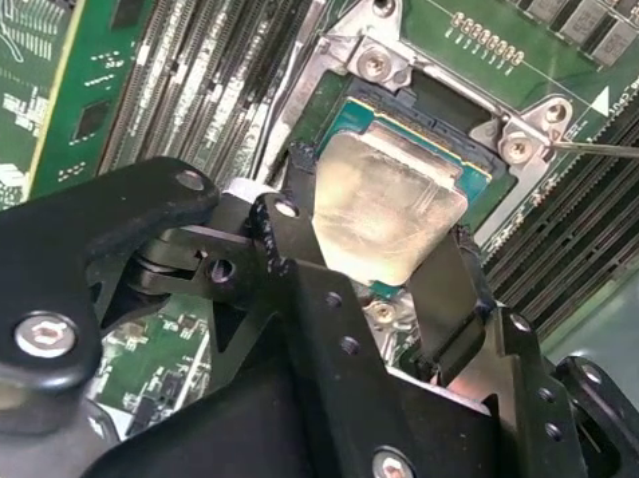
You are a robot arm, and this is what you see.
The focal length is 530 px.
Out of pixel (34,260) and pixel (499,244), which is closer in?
pixel (34,260)
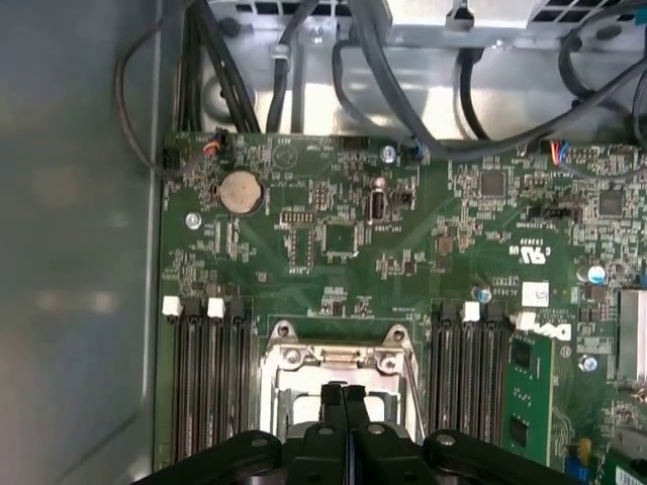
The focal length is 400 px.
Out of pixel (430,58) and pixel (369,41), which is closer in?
pixel (369,41)
